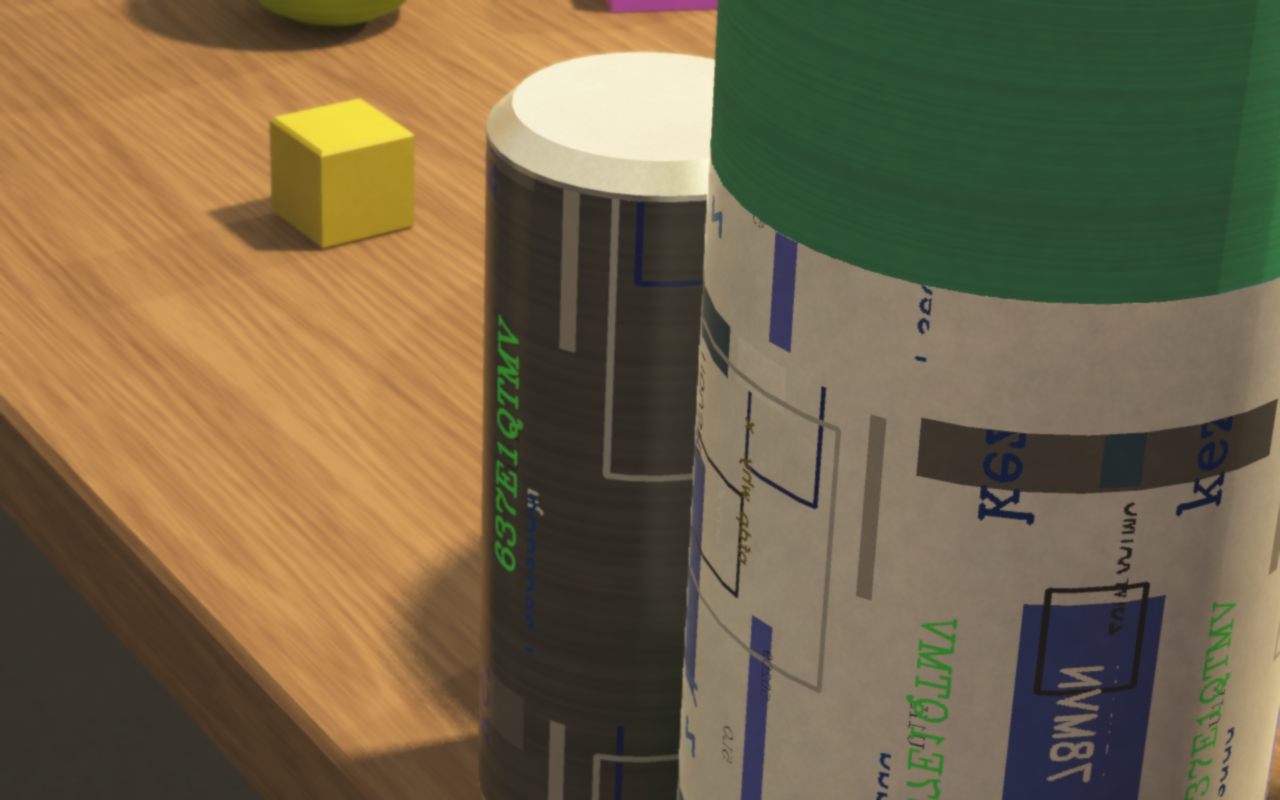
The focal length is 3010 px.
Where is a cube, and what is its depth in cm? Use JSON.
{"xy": [342, 173], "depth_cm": 73.3}
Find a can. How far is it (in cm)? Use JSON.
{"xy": [590, 423], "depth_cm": 47.7}
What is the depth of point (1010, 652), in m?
0.40
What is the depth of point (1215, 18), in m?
0.36
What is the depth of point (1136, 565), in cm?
39.1
